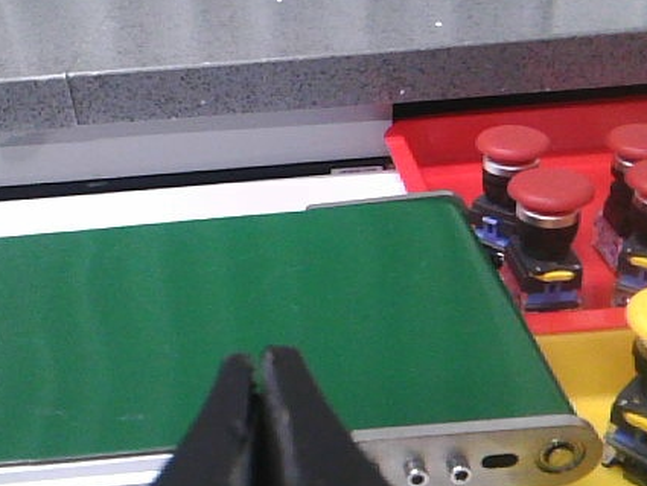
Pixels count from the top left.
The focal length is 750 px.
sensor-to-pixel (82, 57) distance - 0.521m.
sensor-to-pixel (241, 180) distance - 0.559m.
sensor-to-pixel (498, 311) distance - 0.300m.
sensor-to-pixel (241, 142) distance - 0.549m.
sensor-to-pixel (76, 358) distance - 0.284m.
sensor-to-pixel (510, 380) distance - 0.267m.
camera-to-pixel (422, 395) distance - 0.262m.
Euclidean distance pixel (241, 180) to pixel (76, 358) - 0.291m.
